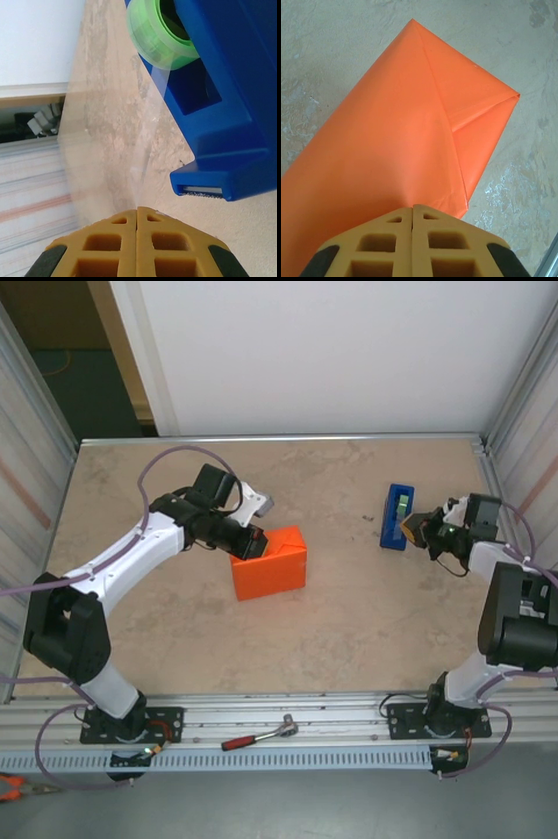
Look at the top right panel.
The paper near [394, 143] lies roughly 1 inch from the fingertips.
